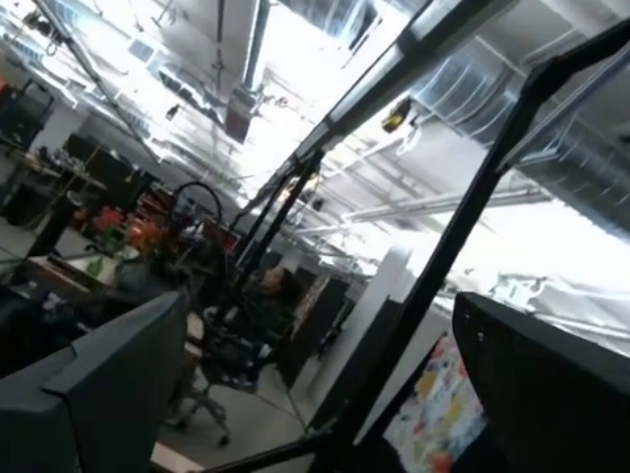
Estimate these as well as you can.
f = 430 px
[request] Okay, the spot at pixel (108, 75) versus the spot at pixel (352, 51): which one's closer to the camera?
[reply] spot at pixel (352, 51)
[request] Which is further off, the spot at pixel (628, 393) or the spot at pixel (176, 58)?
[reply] spot at pixel (176, 58)
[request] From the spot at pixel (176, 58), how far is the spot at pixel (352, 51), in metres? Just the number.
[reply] 2.90
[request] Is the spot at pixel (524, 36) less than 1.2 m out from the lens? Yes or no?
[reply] no
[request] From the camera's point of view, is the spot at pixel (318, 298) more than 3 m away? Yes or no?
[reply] yes
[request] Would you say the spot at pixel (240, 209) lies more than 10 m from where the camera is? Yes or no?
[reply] no
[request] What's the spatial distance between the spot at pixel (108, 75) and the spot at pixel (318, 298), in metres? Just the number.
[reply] 3.62
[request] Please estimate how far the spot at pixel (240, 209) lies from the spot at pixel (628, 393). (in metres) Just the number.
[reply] 5.13
